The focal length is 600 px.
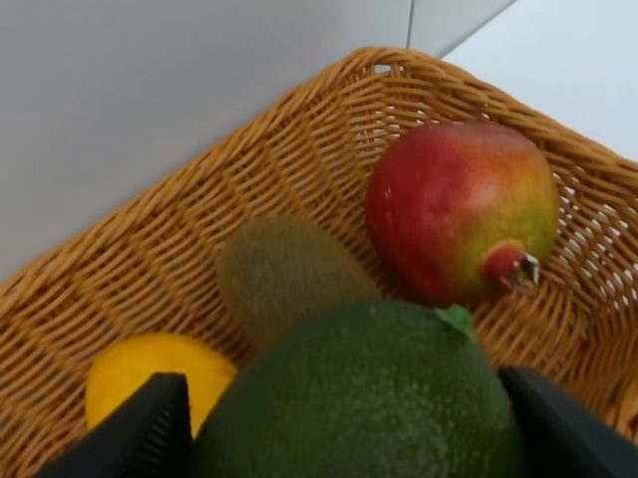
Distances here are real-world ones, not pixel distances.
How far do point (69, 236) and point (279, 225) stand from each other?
8.5cm

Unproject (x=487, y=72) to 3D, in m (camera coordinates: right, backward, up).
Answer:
(0.101, -0.365, 0.099)

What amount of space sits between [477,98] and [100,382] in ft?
0.613

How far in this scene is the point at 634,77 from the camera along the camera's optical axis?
353 mm

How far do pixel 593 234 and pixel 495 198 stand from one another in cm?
6.0

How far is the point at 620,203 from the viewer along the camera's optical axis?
0.782 feet

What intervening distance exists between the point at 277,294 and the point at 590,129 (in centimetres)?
21.6

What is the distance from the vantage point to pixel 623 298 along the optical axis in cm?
24.3

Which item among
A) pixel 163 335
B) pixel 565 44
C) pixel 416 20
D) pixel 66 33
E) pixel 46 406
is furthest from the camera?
pixel 565 44

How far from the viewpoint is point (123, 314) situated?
251 millimetres

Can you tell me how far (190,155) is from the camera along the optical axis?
268mm

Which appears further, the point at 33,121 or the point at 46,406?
the point at 46,406

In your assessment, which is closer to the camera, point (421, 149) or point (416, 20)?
point (421, 149)

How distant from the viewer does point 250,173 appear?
0.886 ft

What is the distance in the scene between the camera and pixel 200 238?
263 millimetres

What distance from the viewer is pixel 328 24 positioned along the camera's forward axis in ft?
0.895

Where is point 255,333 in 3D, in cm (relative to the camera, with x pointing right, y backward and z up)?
(-2.3, -22.2, -3.5)

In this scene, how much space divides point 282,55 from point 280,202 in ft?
0.215

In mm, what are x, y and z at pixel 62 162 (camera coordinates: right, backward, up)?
(-92, -220, 27)

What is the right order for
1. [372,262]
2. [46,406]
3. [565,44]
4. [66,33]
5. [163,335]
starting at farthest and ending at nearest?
[565,44] → [372,262] → [46,406] → [163,335] → [66,33]

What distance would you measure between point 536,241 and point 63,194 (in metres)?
0.178

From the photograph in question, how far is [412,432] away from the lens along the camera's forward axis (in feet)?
0.281

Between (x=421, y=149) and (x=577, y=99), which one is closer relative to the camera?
(x=421, y=149)
